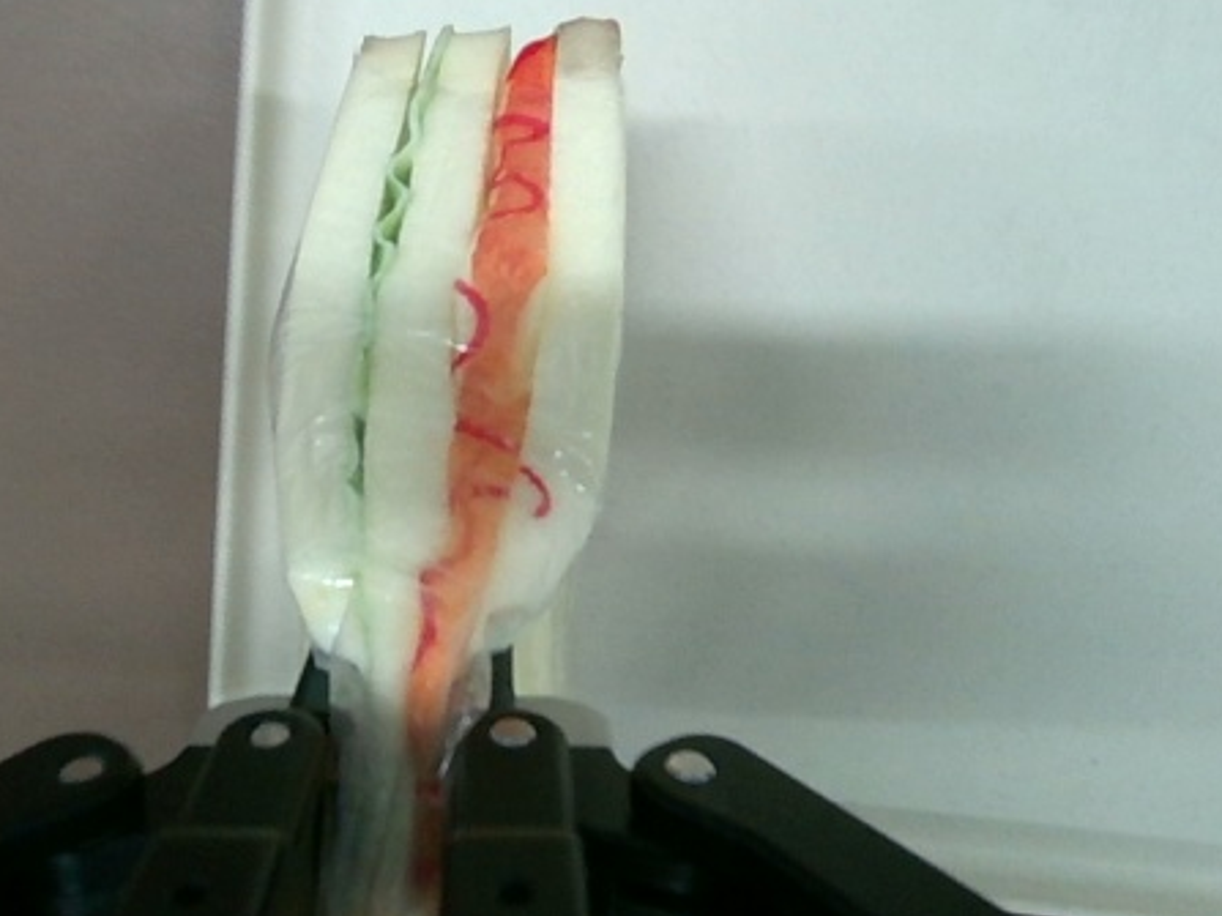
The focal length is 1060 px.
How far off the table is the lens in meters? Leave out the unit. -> 0.262
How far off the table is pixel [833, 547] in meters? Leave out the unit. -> 0.000
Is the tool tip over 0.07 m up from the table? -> Yes.
